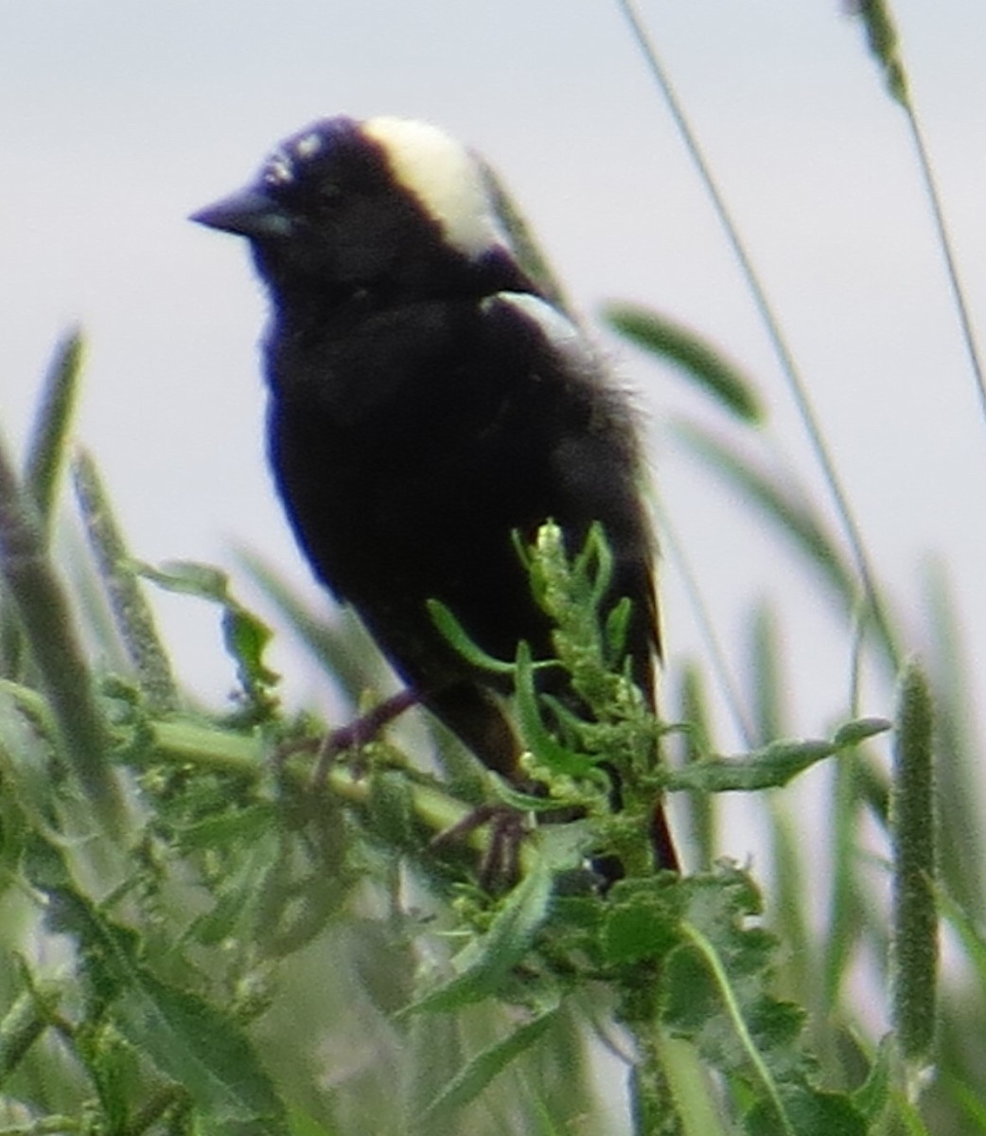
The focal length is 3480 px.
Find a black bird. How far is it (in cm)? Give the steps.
Position in the image: (431, 413)
Edges: (323, 123), (663, 861)
Size in pixels = sqrt((663 - 323)**2 + (861 - 123)**2) = 813 px
True size ~ 14.5 cm
Depth = focal length * true size / size in pixels = 3480 * 14.5 / 813 = 62.1 cm
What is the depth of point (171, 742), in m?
0.37
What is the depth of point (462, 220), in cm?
66.5
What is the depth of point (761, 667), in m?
0.42
